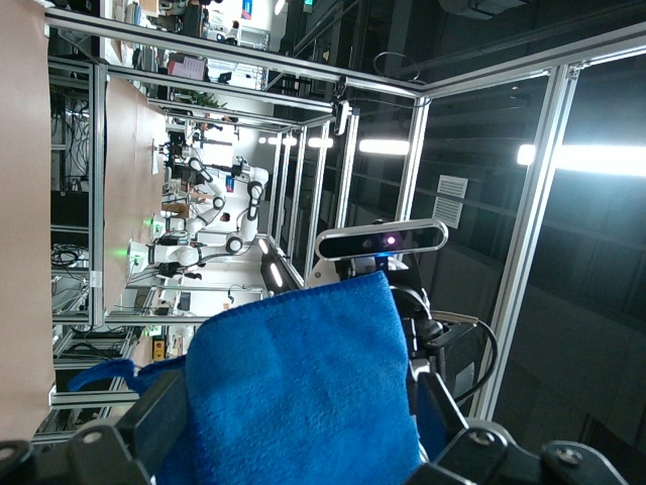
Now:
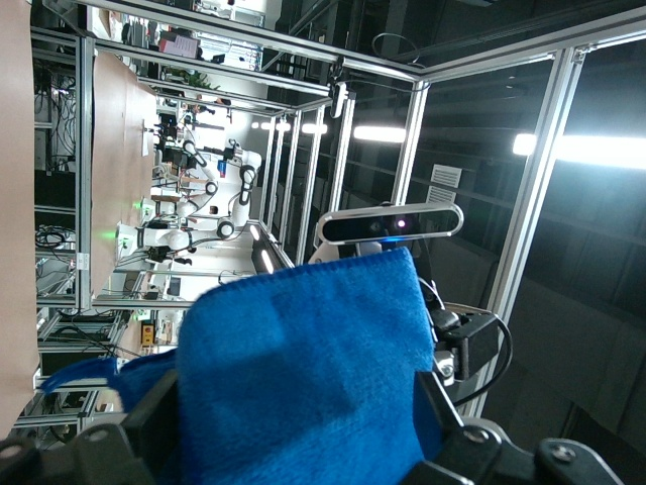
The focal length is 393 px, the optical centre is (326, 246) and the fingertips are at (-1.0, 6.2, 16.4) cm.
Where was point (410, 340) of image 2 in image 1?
[386, 352]
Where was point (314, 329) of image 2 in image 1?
[302, 347]
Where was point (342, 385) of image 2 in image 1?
[326, 392]
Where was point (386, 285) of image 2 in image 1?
[363, 306]
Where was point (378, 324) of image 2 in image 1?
[357, 340]
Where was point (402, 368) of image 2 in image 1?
[379, 376]
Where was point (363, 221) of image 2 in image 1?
[356, 239]
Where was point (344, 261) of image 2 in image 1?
[327, 286]
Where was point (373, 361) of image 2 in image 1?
[354, 371]
